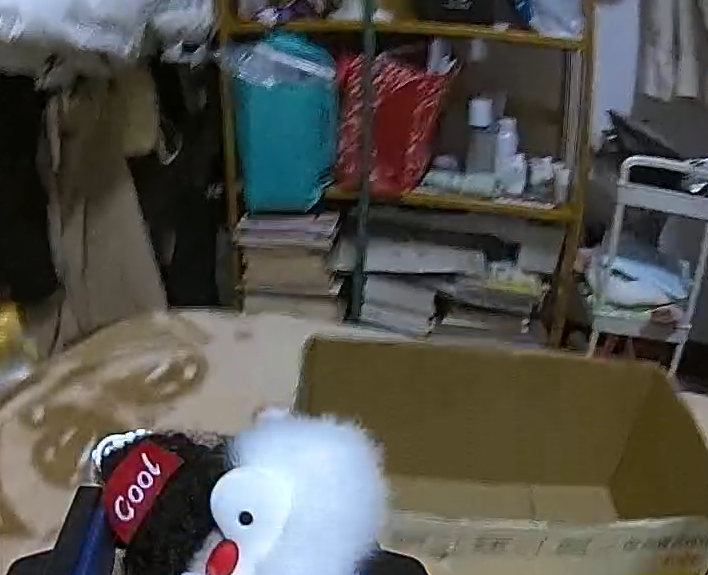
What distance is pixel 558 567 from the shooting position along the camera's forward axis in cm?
25.9

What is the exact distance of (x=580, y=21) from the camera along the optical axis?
3.233ft

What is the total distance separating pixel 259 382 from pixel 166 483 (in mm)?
434

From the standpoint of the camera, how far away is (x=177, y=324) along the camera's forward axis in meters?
0.640

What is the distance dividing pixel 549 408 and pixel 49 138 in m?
0.946

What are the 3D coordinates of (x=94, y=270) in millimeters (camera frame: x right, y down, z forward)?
(-507, -39, 1140)

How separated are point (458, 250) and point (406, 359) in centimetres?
87.2

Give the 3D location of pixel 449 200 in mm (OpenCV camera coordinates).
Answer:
(182, -162, 1142)

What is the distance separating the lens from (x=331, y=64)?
1.068 meters

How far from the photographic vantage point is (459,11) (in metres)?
1.019

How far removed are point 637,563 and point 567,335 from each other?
1028 millimetres

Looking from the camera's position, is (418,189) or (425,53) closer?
(425,53)

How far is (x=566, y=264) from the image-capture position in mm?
1152

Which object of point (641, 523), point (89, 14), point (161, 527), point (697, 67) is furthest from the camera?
point (697, 67)

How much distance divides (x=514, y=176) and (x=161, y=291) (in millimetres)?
735

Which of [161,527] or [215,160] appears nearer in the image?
[161,527]

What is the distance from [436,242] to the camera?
122.4cm

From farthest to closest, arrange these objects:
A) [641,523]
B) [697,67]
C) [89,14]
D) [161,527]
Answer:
[697,67]
[89,14]
[641,523]
[161,527]

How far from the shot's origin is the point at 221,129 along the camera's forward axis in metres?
1.177

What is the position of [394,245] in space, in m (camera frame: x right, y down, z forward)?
(0.081, -0.082, 1.213)

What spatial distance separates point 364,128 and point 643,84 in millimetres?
638

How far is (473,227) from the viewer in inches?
47.72

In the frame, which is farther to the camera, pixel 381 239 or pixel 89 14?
pixel 381 239
